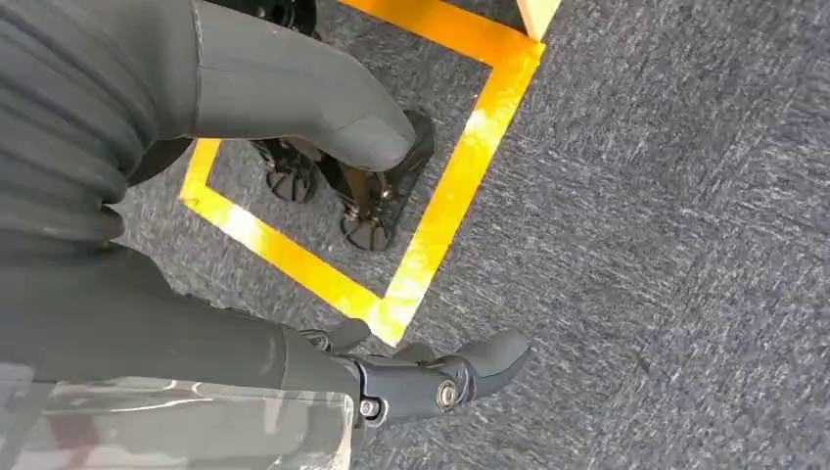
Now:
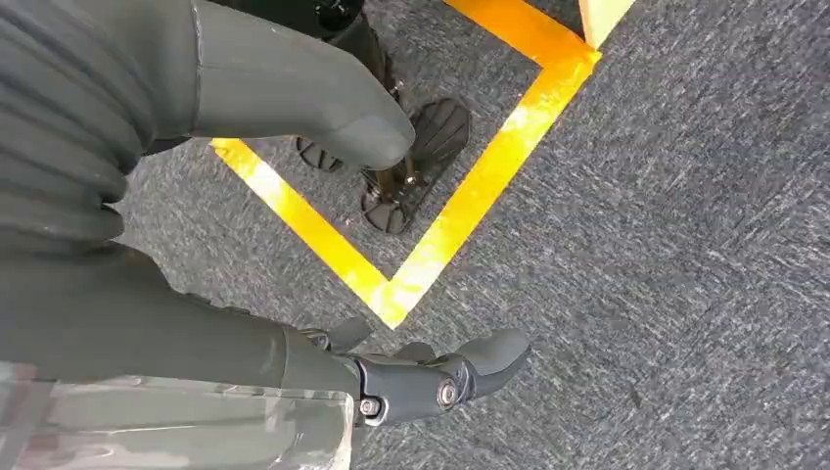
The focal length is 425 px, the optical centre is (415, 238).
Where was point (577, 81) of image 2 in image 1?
[528, 74]
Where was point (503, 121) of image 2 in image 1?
[465, 123]
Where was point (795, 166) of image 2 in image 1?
[741, 116]
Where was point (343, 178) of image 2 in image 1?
[318, 207]
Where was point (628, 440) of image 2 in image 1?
[645, 408]
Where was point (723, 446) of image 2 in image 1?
[736, 394]
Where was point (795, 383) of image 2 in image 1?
[787, 318]
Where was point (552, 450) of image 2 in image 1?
[574, 435]
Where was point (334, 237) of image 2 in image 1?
[319, 266]
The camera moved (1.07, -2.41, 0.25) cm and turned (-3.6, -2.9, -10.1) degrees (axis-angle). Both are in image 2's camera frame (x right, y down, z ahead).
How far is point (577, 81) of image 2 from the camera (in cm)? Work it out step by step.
In image 1: (528, 74)
Lens distortion: small
Corrected for the turn = (528, 74) rotated by (3.6, 2.9, 10.1) degrees = (585, 65)
Shift in y = 65 - 81 = -16 px
Pixels from centre = 65 - 238 = -173 px
Depth = (focal length * move down - pixels from centre * move ahead) / shift = (425 * (-2.41) - (-173) * 0.25) / (-16) = (-1024.25 - (-43.25)) / (-16) = -981 / (-16) = 61.3 cm
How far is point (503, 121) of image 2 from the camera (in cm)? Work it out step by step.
In image 1: (465, 123)
Lens distortion: small
Corrected for the turn = (465, 123) rotated by (3.6, 2.9, 10.1) degrees = (510, 106)
Shift in y = 106 - 121 = -15 px
Pixels from centre = 106 - 238 = -132 px
Depth = (focal length * move down - pixels from centre * move ahead) / shift = (425 * (-2.41) - (-132) * 0.25) / (-15) = (-1024.25 - (-33)) / (-15) = -991.25 / (-15) = 66.1 cm
